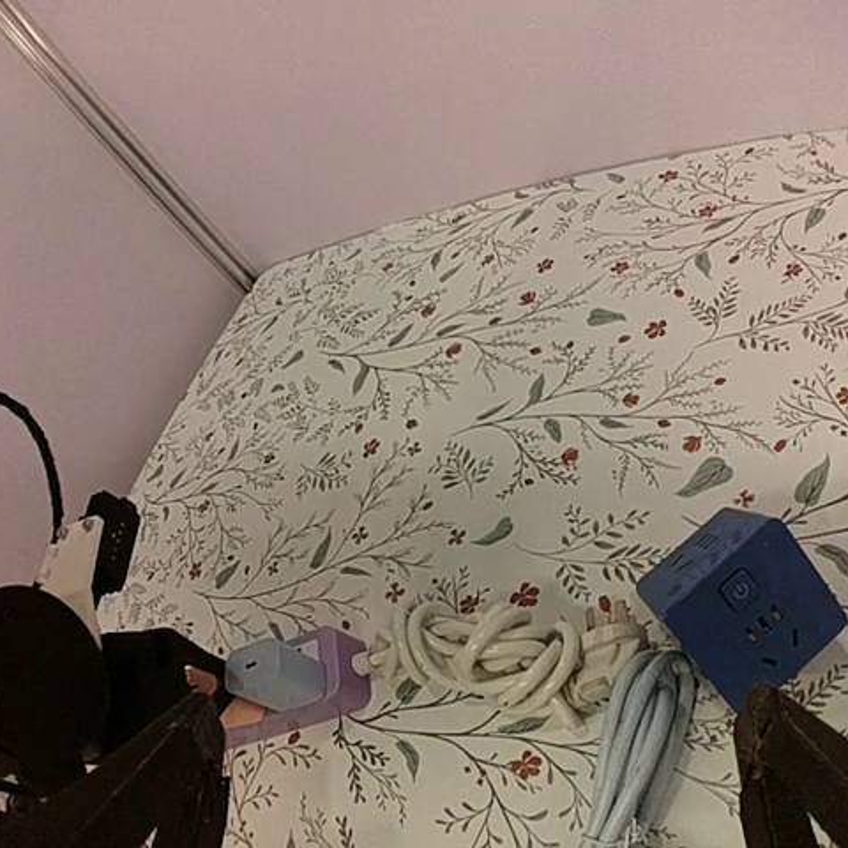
Q: What sign is the blue cube socket @ (744, 601)'s horizontal offset from centre if leftward counts as positive, positive or negative?
A: Negative
Q: If you cut the photo in half but wanted to keep the blue cube socket @ (744, 601), which half would you throw away, left or right?
A: Left
